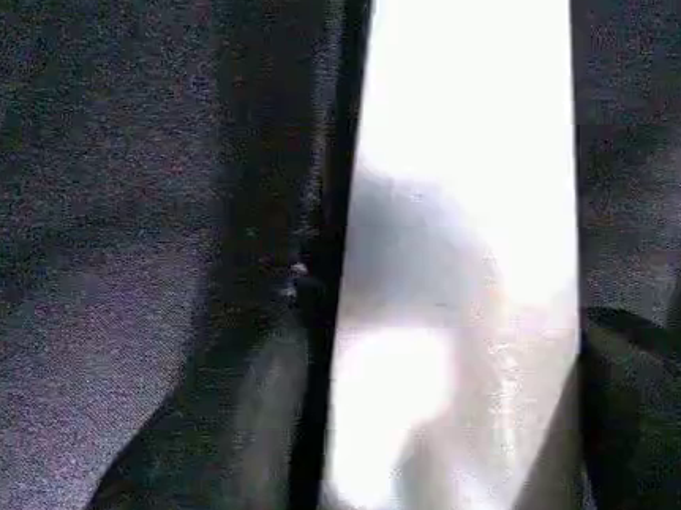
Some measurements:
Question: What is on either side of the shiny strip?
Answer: Dark grey and black areas are on both sides of the shiny strip.

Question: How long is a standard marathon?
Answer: About 42.2 kilometres

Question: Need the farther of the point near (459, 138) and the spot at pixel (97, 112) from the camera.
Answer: spot at pixel (97, 112)

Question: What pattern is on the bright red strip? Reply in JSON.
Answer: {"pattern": null, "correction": "The bright strip is white and silvery, not red, and shows only blurry reflections."}

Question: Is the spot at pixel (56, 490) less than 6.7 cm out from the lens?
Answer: nope

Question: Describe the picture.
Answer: A blurry close-up shows a shiny, whitish strip with glare running from top to bottom in front of dark grey, fabric-like material.

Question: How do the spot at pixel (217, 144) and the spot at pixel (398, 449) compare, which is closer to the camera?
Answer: spot at pixel (398, 449)

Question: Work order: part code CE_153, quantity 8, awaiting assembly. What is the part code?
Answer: CE_153

